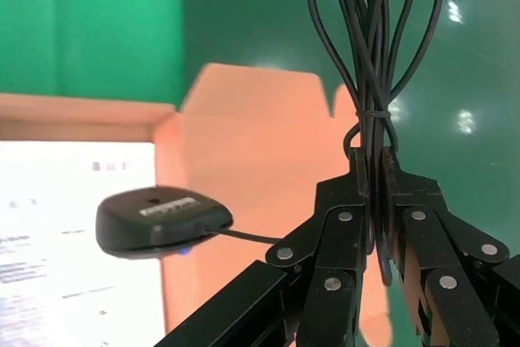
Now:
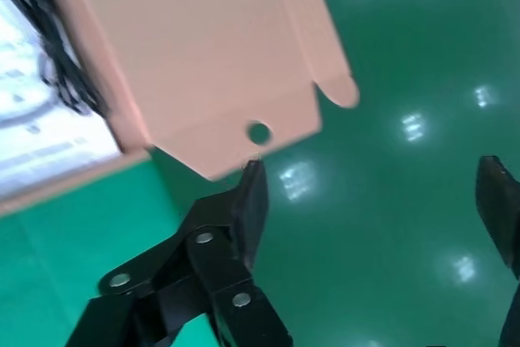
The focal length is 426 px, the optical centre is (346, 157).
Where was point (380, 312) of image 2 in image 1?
out of view
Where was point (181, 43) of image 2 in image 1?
hidden
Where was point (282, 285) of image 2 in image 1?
out of view
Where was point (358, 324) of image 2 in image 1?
out of view
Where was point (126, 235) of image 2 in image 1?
out of view
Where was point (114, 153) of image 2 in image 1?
out of view
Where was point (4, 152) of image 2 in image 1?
out of view
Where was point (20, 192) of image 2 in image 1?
out of view
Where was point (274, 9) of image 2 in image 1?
hidden
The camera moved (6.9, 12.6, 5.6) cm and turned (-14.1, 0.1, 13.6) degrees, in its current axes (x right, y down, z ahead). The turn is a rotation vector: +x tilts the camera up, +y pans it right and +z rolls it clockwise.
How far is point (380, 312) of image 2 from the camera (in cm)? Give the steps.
Match in image 1: out of view, so can't triangulate
Depth ≈ 55.9 cm
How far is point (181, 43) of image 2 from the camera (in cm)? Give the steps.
Match in image 1: hidden, so can't triangulate
Depth ≈ 34.7 cm
